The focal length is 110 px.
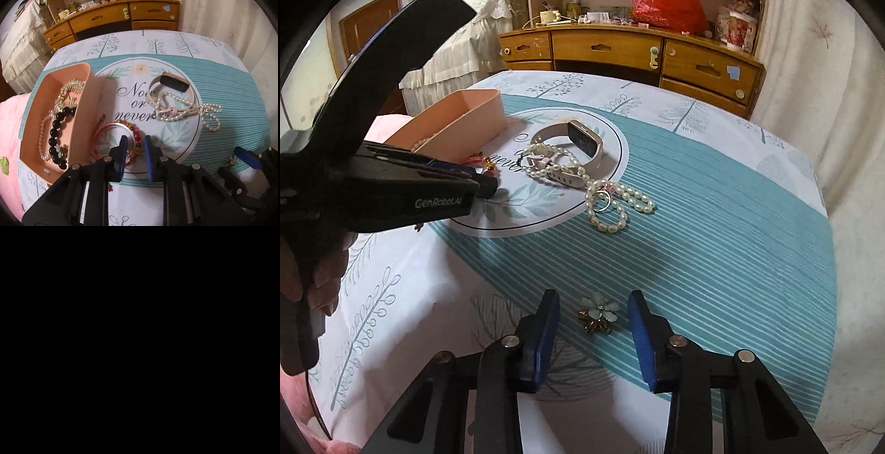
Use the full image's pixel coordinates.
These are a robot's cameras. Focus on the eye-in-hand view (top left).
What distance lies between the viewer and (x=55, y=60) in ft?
0.852

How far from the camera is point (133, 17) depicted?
561mm

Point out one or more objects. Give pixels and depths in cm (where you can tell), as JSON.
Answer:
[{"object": "watch", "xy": [173, 85], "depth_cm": 15.1}, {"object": "pink tray", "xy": [92, 87], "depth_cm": 14.0}, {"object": "black bead bracelet", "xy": [55, 132]}]

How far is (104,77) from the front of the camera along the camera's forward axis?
18.6cm

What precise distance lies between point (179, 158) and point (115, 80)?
157mm

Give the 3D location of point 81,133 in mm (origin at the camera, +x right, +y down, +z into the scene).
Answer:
(-64, 29, 113)

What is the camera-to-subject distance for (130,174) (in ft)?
0.375

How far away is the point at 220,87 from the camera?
6.06 inches

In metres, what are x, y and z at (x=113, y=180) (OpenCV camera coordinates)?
(-0.017, 0.053, 0.066)

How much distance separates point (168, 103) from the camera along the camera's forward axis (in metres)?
0.150

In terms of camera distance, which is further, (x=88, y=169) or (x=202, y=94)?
(x=202, y=94)

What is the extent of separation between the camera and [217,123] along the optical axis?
0.127m

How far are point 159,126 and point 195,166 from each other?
7.9 cm

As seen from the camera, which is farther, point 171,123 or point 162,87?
point 162,87

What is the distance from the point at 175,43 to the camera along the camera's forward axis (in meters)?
0.219

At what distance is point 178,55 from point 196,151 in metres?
0.188

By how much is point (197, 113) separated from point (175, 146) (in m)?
0.059

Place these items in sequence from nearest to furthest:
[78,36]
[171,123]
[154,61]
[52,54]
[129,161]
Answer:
[129,161] < [171,123] < [154,61] < [78,36] < [52,54]
